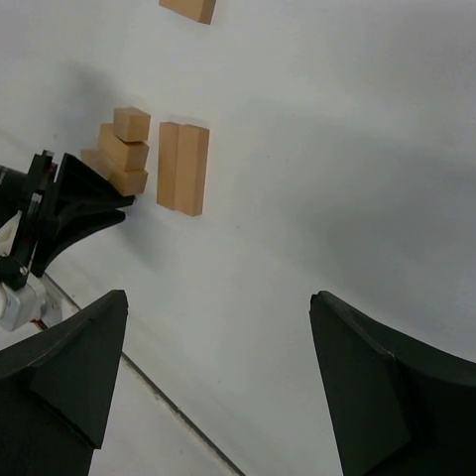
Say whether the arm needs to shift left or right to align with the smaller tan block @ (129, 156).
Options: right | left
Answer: left
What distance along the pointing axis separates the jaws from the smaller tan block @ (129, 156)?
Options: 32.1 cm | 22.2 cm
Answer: 22.2 cm
